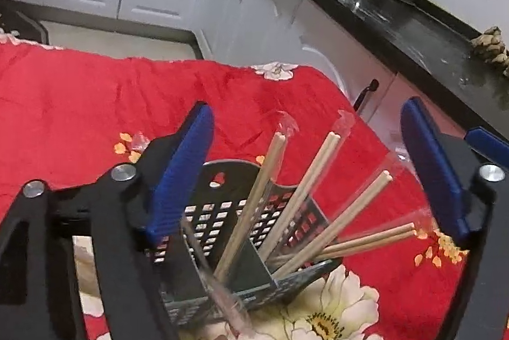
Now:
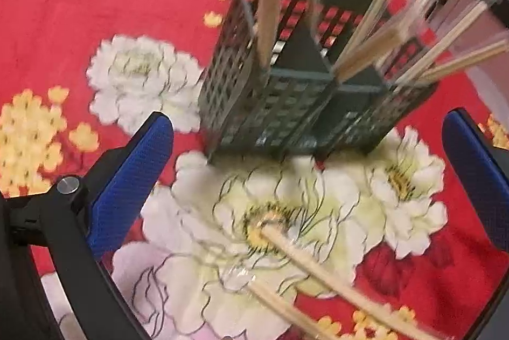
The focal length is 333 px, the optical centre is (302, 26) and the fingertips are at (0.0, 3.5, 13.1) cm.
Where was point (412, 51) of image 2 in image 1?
[313, 219]
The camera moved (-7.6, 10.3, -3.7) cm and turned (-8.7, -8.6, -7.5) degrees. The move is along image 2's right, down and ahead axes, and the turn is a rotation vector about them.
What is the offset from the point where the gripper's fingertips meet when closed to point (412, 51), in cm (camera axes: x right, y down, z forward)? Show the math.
In image 1: (313, 219)
Lens distortion: too large to triangulate
Estimated depth ≈ 30.4 cm
Right of the camera ≈ 10.4 cm
Down from the camera ≈ 2.4 cm
Offset = (right, down, depth) - fingertips = (10.4, 2.4, 30.4) - (0.0, 3.5, 13.1) = (10.4, -1.1, 17.3) cm
Between the fingers? no
